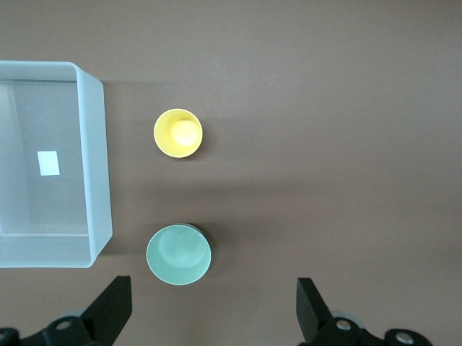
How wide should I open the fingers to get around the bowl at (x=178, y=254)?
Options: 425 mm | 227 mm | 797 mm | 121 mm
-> 121 mm
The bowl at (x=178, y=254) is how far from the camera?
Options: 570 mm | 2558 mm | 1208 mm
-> 570 mm
